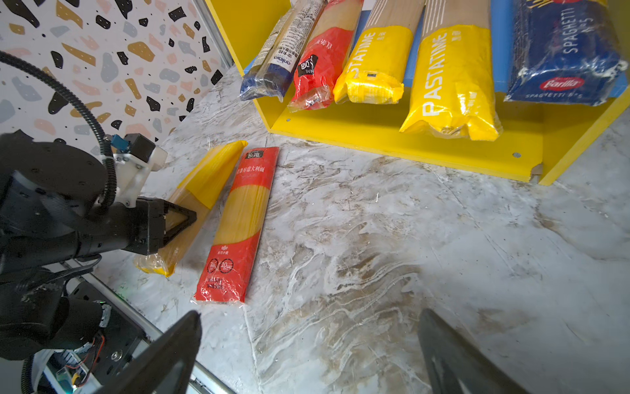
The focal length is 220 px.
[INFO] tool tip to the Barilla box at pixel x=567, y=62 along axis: 14.7 centimeters
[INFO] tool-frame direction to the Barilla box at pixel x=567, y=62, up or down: Up
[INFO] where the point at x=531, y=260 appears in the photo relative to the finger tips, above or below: Above
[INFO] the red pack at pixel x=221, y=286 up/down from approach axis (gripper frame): Down: 16.8 centimeters
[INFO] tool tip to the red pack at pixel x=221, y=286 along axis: 17.1 centimeters
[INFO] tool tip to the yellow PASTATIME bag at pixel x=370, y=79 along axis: 21.7 centimeters
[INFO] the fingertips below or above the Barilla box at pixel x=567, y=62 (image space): Below
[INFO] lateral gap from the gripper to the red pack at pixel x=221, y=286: Left: 12.6 centimeters
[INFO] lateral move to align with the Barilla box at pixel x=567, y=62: Right: 21.7 centimeters
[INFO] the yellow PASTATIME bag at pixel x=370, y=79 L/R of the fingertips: Right
